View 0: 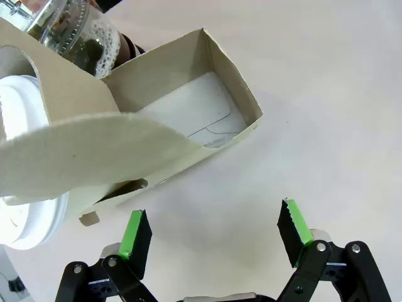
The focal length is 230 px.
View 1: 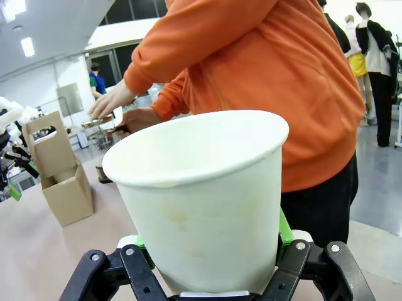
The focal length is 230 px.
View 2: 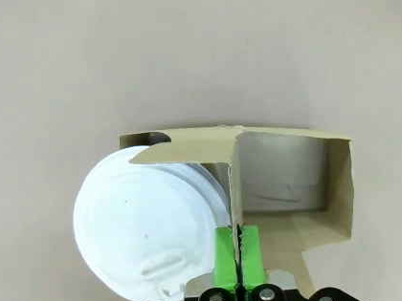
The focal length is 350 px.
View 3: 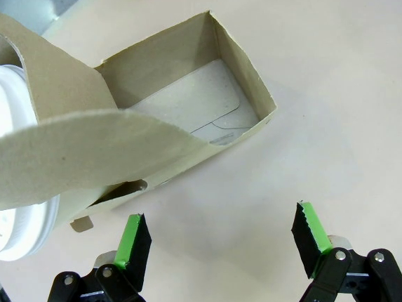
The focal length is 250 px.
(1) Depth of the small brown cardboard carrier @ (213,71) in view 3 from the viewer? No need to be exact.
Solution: Its depth is about 25 cm.
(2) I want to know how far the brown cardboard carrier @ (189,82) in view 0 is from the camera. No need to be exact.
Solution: About 25 cm.
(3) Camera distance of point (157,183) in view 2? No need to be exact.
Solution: The depth is 17 cm.
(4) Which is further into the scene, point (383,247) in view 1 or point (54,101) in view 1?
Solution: My answer is point (54,101) in view 1.
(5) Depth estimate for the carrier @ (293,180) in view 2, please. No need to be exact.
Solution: Around 37 cm.
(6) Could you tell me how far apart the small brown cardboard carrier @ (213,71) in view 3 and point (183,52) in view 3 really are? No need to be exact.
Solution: It comes to 5 cm.
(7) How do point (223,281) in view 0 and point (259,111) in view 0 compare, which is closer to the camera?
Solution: Point (259,111) in view 0, by the look of it.
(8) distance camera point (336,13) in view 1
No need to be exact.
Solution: Looks like 294 cm.
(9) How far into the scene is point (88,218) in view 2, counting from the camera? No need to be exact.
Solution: 18 cm or so.
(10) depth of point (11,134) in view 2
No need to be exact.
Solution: 38 cm.
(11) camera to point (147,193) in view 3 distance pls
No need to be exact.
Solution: Maybe 25 cm.
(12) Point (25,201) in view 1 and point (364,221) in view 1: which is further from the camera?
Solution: Looks like point (364,221) in view 1.
